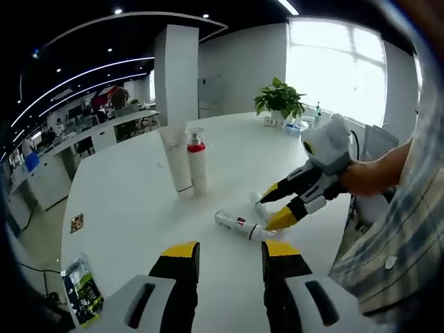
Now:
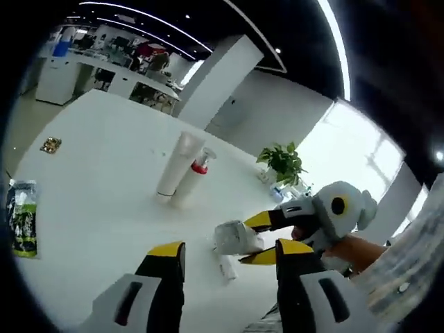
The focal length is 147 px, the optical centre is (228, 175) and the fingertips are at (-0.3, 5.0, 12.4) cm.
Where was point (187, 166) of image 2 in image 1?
[185, 153]
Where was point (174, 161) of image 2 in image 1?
[171, 157]
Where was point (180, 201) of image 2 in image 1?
[201, 186]
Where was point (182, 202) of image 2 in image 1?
[204, 186]
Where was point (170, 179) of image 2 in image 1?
[179, 173]
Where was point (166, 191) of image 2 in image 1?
[184, 185]
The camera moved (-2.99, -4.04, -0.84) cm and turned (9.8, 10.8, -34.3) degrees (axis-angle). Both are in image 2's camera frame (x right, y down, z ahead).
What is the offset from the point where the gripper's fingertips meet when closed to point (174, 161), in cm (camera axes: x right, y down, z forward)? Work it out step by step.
Same point in image 1: (171, 157)
Lens distortion: too large to triangulate
Depth ~ 27.1 cm
Right of the camera ~ -10.5 cm
Down from the camera ~ -2.6 cm
From the fingertips = (right, down, depth) - fingertips = (-10.5, -2.6, 27.1) - (-0.3, 5.0, 12.4) = (-10.2, -7.6, 14.7) cm
Is that point where the fingertips would close? no
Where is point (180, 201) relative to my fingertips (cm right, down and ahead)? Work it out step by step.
Same point in image 1: (201, 186)
Lens distortion: too large to triangulate
Depth ~ 34.2 cm
Right of the camera ~ -11.7 cm
Down from the camera ~ 6.4 cm
From the fingertips = (right, down, depth) - fingertips = (-11.7, 6.4, 34.2) - (-0.3, 5.0, 12.4) = (-11.4, 1.4, 21.8) cm
Is that point where the fingertips would close? no
